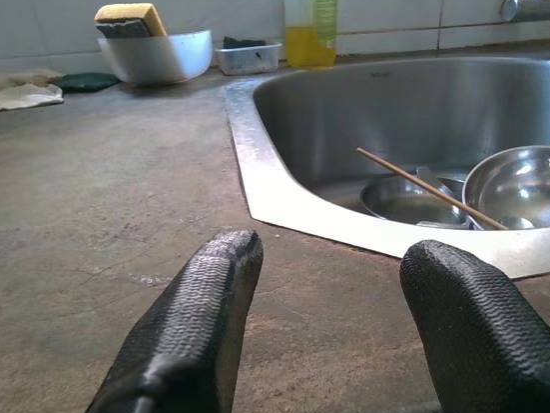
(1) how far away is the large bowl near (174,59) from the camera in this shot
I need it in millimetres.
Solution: approx. 468 millimetres
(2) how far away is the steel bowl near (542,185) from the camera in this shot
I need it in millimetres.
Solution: approx. 433 millimetres
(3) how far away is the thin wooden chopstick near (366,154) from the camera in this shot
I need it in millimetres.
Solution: approx. 604 millimetres
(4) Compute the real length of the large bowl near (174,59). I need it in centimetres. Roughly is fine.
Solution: approx. 12 centimetres
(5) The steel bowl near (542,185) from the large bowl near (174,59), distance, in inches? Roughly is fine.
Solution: approx. 17 inches
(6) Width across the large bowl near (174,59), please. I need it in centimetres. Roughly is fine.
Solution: approx. 5 centimetres
